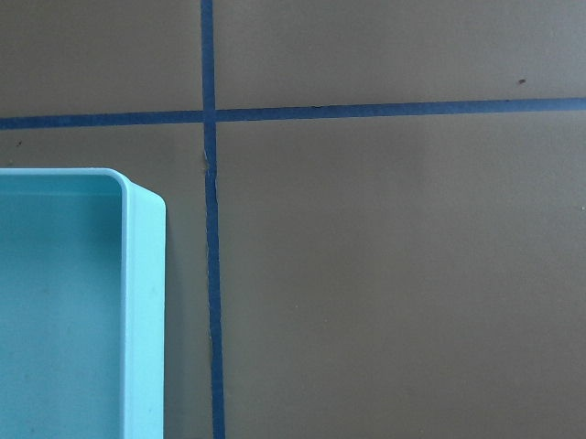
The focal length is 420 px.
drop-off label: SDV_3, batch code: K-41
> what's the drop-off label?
The drop-off label is SDV_3.
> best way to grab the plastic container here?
Pinch its rim from above.
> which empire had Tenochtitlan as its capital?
Tenochtitlan was the capital of the Aztec Empire.
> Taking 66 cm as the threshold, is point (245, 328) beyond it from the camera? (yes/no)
no
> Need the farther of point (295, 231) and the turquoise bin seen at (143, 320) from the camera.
point (295, 231)
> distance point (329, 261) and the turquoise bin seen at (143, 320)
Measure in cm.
15.1 cm
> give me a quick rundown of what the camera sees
The view looks down on a flat brownish-grey surface marked with crossing dark blue lines. Part of an open light blue plastic container sits at the lower left, and the part of its inside that shows looks empty. The rest of the surface is mostly clear apart from a few tiny specks.
